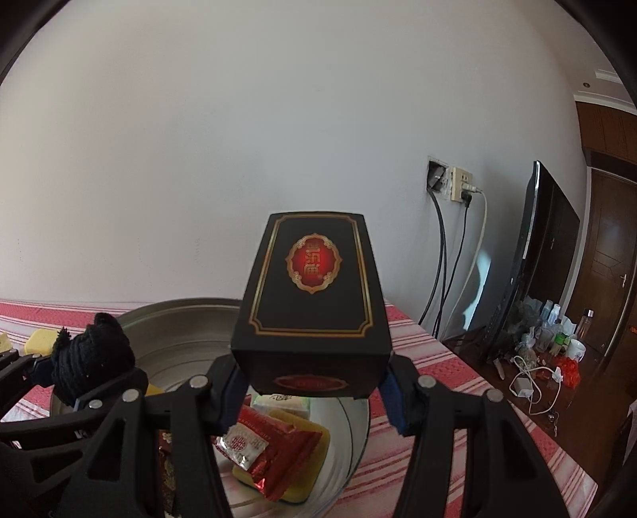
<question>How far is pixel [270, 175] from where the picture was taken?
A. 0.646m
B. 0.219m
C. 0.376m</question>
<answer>C. 0.376m</answer>
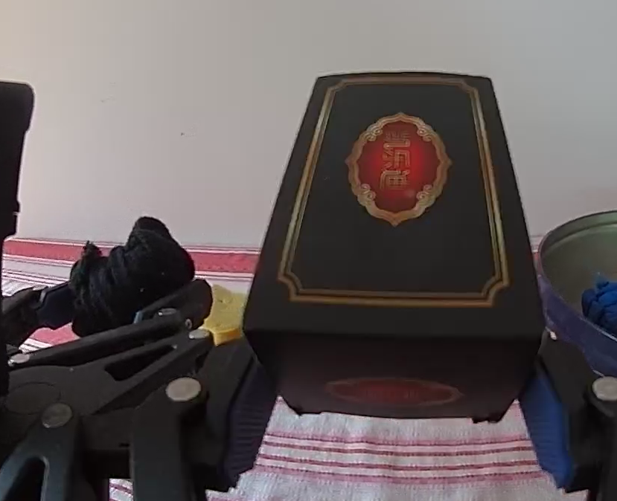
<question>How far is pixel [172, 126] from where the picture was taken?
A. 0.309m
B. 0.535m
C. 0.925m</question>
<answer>B. 0.535m</answer>
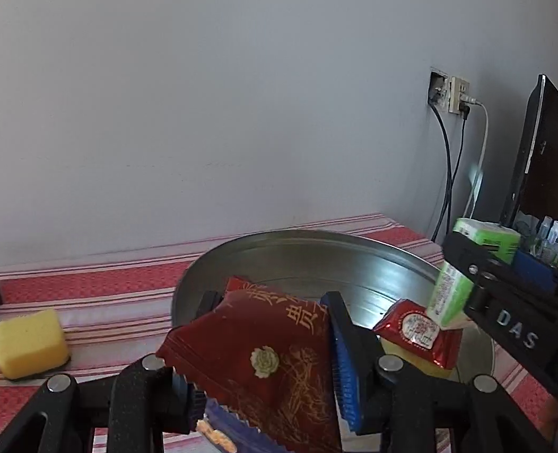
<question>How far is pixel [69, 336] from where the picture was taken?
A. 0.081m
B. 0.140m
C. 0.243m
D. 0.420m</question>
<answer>C. 0.243m</answer>
